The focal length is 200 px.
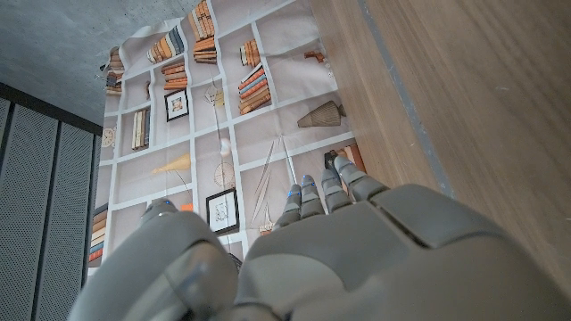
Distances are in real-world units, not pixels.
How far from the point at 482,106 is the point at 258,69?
0.620m

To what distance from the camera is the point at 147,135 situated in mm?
715

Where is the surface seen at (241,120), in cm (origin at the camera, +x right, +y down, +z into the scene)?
(-12.7, -13.1, 63.0)

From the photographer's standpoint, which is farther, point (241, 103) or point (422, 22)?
point (241, 103)

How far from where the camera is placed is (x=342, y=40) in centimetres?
43.7

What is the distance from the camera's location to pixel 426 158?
24.3 centimetres

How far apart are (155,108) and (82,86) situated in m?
0.774

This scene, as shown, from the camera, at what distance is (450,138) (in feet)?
0.652

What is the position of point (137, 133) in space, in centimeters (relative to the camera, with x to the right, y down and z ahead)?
(-52.8, -11.0, 73.1)

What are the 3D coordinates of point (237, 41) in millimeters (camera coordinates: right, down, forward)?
(-159, -420, 728)

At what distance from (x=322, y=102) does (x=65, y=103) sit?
5.156ft

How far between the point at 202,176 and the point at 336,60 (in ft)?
1.597

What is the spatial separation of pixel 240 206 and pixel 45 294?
1283mm

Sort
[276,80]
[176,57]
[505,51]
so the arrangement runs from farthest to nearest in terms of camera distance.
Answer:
[176,57] → [276,80] → [505,51]

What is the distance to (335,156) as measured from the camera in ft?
1.746

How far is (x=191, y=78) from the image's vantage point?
74.9 centimetres

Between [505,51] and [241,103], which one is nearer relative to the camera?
[505,51]

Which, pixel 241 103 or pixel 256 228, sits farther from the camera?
pixel 241 103

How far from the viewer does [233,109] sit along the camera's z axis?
2.134 ft

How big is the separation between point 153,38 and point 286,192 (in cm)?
83.7

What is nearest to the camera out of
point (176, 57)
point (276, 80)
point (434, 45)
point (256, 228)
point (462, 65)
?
point (462, 65)

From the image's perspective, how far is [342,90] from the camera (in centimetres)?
53.4

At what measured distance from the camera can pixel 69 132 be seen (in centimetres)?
125.5
